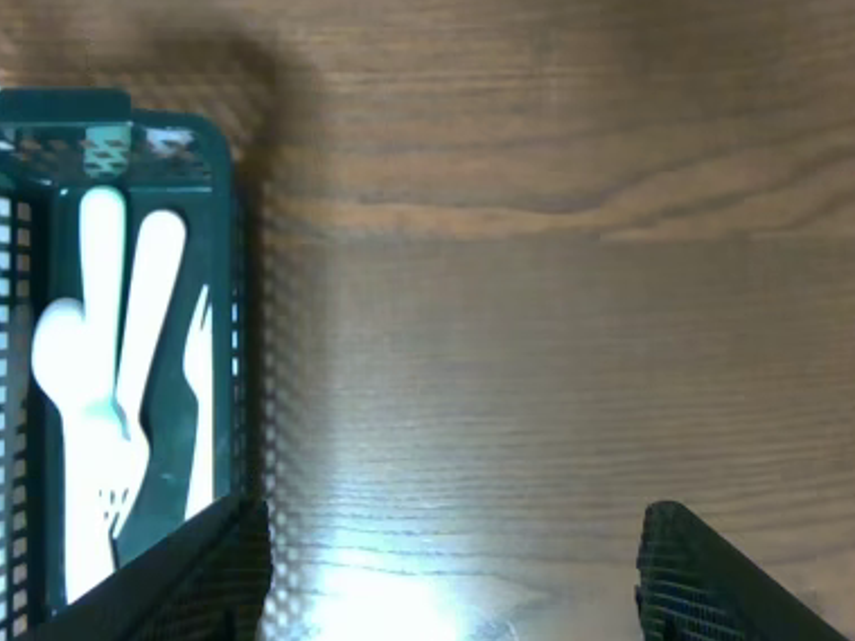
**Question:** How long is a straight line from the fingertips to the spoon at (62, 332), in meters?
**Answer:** 0.316 m

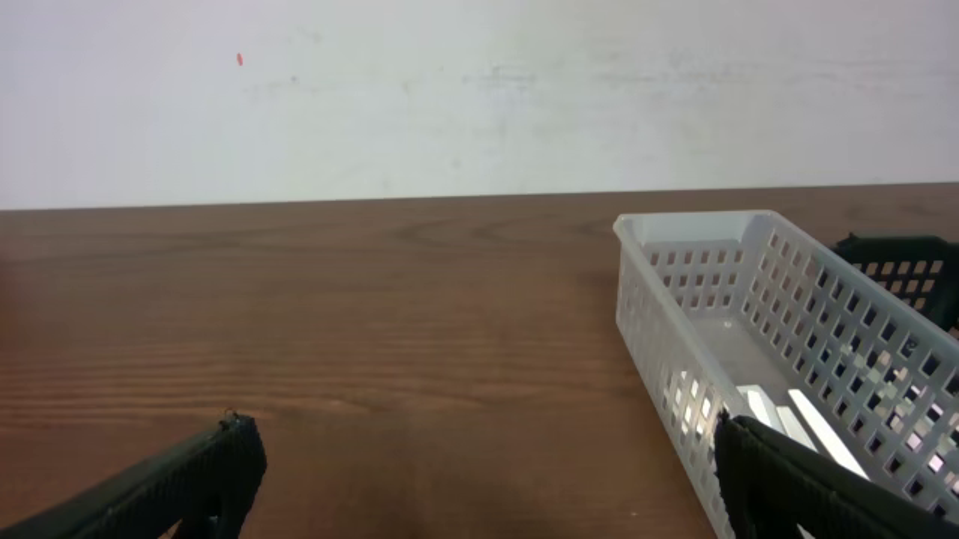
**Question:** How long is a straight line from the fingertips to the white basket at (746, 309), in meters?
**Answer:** 0.367 m

